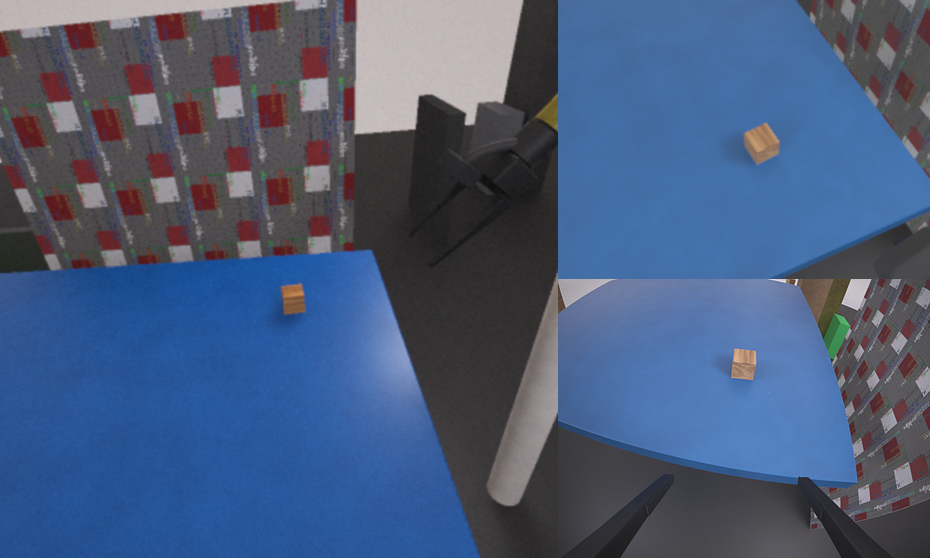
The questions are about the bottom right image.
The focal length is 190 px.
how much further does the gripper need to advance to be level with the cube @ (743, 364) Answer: Roughly 16 cm ahead of the tips.
